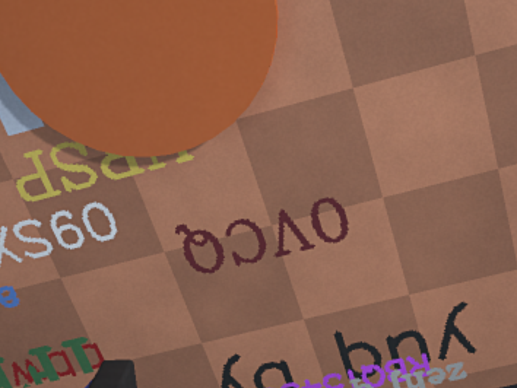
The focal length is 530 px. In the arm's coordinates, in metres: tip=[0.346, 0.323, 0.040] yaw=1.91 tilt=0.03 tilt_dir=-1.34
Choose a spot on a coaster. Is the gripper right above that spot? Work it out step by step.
Coaster: pixel (126, 5)
Going straight down, the gripper lands at: (355, 202)
Gap right in the image ≈ -0.068 m
Gap up in the image ≈ 0.065 m
Image right, in the arm's axes = (cos(yaw), sin(yaw)) = (cos(1.91), sin(1.91)) = (-0.333, 0.943)
Image up, in the arm's axes = (-sin(yaw), cos(yaw)) = (-0.943, -0.333)
Move = gap right × image right + gap up × image up = -0.068 × (-0.333, 0.943) + 0.065 × (-0.943, -0.333) = (-0.039, -0.086) m
Goal = tip + move = (0.346, 0.323) + (-0.039, -0.086) = (0.307, 0.237) m
Length of the move = √((-0.039)² + (-0.086)²) = 0.094 m
Lined up (within 0.02 m)? 0.094 ≥ 0.02, so no
